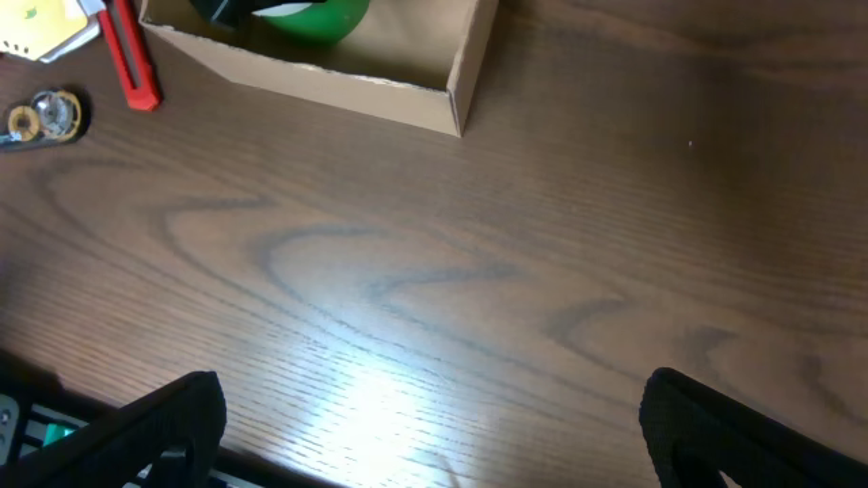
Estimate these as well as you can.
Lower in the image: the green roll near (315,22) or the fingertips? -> In the image, the fingertips appear lower than the green roll near (315,22).
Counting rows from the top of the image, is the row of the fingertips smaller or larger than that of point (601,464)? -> The row number is smaller for the fingertips.
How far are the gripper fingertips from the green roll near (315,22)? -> The distance from the fingertips to the green roll near (315,22) is 0.289 metres.
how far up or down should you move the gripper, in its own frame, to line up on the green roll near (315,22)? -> For the arm to point straight at the green roll near (315,22), its up/down shift in the end effector's frame is 0.084 metres up.
